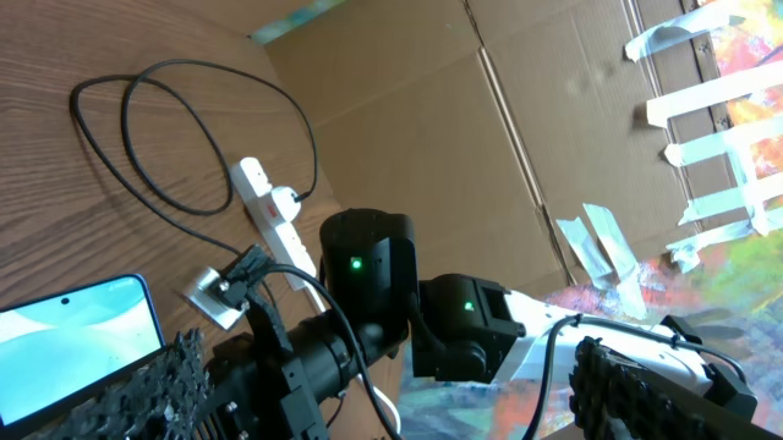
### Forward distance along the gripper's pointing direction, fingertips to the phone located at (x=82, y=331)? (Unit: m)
About 0.144 meters

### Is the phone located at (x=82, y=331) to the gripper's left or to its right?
Left

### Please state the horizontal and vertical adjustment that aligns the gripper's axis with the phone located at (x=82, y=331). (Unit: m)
0.219 meters to the left; 0.121 meters down

